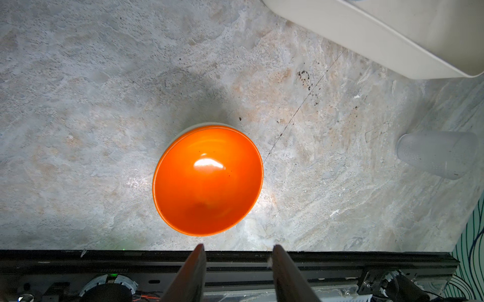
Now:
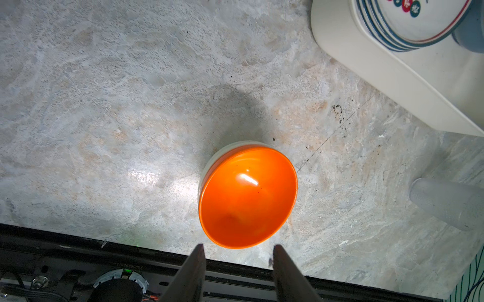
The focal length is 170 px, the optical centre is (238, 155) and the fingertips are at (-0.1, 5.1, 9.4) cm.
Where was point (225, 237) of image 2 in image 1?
[195, 226]
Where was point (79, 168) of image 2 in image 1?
[39, 182]
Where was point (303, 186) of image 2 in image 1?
[281, 162]
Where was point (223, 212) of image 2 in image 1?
[189, 201]
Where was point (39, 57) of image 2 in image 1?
out of view
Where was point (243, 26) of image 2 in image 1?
[182, 1]
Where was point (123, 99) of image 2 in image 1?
[67, 103]
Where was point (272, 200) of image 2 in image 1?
[239, 181]
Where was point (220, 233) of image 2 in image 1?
[188, 223]
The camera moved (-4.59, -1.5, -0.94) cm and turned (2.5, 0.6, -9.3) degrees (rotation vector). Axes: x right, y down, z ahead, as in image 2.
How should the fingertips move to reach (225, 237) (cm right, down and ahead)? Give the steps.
Same point in image 1: (195, 226)
Lens distortion: small
Without the rotation = (195, 226) rotated by (-2.5, -0.6, 9.3) degrees = (181, 227)
Parallax in x = 181 - 225 = -44 px
Pixels from centre = 181 - 238 = -57 px
Depth = (focal length × move right - pixels from centre × move ahead) / parallax = (170 × (-4.59) - (-57) × (-0.94)) / (-44) = (-780.3 - 53.58) / (-44) = -833.88 / (-44) = 19.0 cm
Right of the camera ≈ -1.4 cm
Down from the camera ≈ 8.6 cm
From the fingertips = (right, down, depth) - fingertips = (-1.4, 8.6, 19.0) - (-0.1, 5.1, 9.4) = (-1.3, 3.5, 9.6) cm
Would closing now pinch that exact spot? no
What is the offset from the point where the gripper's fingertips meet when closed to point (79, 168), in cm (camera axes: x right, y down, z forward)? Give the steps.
Same point in image 1: (39, 182)
Lens distortion: small
Without the rotation = (39, 182) rotated by (-2.5, -0.6, 9.3) degrees = (32, 157)
Parallax in x = 32 - 79 = -47 px
Pixels from centre = 32 - 238 = -206 px
Depth = (focal length × move right - pixels from centre × move ahead) / parallax = (170 × (-4.59) - (-206) × (-0.94)) / (-47) = (-780.3 - 193.64) / (-47) = -973.94 / (-47) = 20.7 cm
Right of the camera = (x - centre x) × depth / focal length = (79 - 238) × 20.7 / 170 = -19.4 cm
Down from the camera = (y - centre y) × depth / focal length = (168 - 155) × 20.7 / 170 = 1.6 cm
From the fingertips = (right, down, depth) - fingertips = (-19.4, 1.6, 20.7) - (-0.1, 5.1, 9.4) = (-19.3, -3.5, 11.3) cm
Would closing now pinch that exact spot? no
